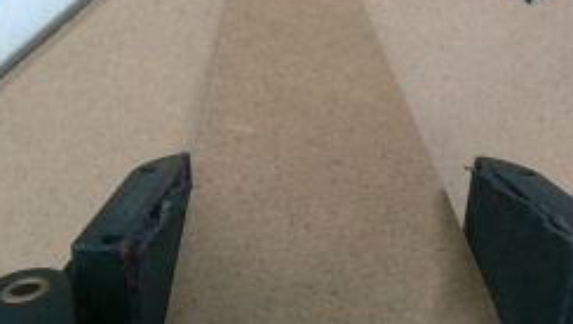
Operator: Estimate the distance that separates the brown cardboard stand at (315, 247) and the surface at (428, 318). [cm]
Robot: 2.2 centimeters
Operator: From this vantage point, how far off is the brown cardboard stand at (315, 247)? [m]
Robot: 0.091 meters
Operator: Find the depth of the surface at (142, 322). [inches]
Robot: 2.8 inches
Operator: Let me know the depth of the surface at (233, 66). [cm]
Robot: 14.8 centimeters
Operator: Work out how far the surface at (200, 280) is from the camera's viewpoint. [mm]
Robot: 84 millimeters
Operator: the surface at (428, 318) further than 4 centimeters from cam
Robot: yes
